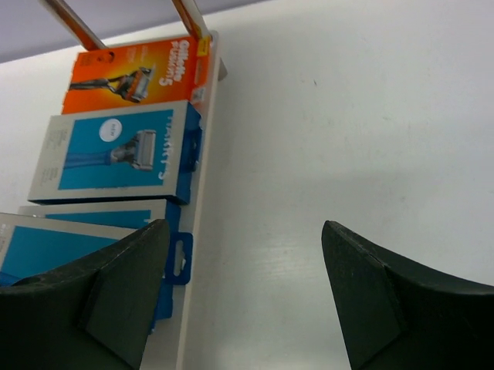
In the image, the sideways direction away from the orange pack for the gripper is right.
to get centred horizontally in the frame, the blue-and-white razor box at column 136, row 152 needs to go right.
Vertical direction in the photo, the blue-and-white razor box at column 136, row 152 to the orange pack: up.
